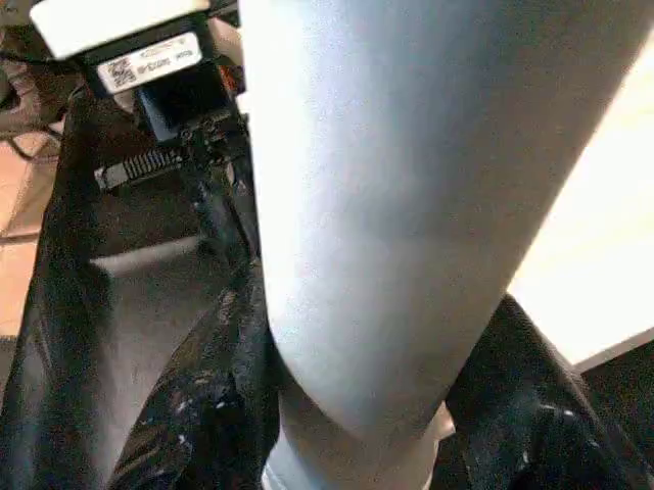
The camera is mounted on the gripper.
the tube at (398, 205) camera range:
0.046 metres
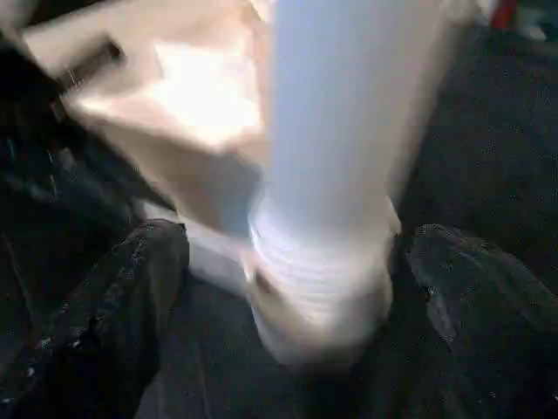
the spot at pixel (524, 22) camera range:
0.476 metres
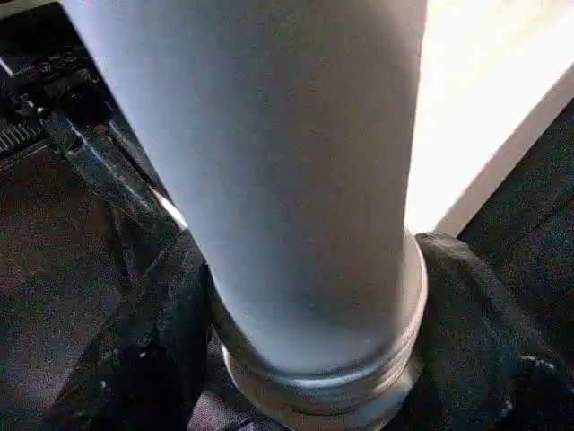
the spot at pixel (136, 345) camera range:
0.060 metres
